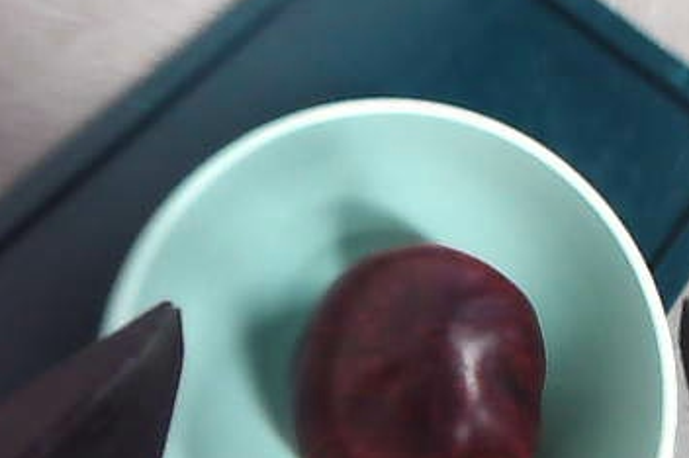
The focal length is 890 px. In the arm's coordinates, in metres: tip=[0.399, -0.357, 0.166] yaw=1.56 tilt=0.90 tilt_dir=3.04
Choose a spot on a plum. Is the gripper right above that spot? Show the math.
Plum: at (421, 412)
Where the gripper would land: (405, 432)
Error right in the picture ~ 0.003 m
Error up in the picture ~ 0.003 m
Picture right, in the arm's axes = (cos(yaw), sin(yaw)) = (cos(1.56), sin(1.56)) = (0.011, 1.000)
Picture up, in the arm's axes = (-sin(yaw), cos(yaw)) = (-1.000, 0.011)
Move = error right * picture right + error up * picture up = 0.003 * (0.011, 1.000) + 0.003 * (-1.000, 0.011) = (-0.003, 0.003) m
Goal = tip + move = (0.399, -0.357) + (-0.003, 0.003) = (0.396, -0.354) m
Length of the move = sqrt((-0.003)**2 + 0.003**2) = 0.004 m
Lined up (within 0.02 m)? 0.004 < 0.02, so yes
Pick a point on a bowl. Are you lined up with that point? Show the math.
Bowl: at (580, 284)
Where the gripper would land: (405, 432)
Error right in the picture ~ 0.045 m
Error up in the picture ~ 0.037 m
Picture right, in the arm's axes = (cos(yaw), sin(yaw)) = (cos(1.56), sin(1.56)) = (0.011, 1.000)
Picture up, in the arm's axes = (-sin(yaw), cos(yaw)) = (-1.000, 0.011)
Move = error right * picture right + error up * picture up = 0.045 * (0.011, 1.000) + 0.037 * (-1.000, 0.011) = (-0.037, 0.045) m
Goal = tip + move = (0.399, -0.357) + (-0.037, 0.045) = (0.362, -0.312) m
Length of the move = sqrt((-0.037)**2 + 0.045**2) = 0.058 m
Lined up (within 0.02 m)? 0.058 >= 0.02, so no
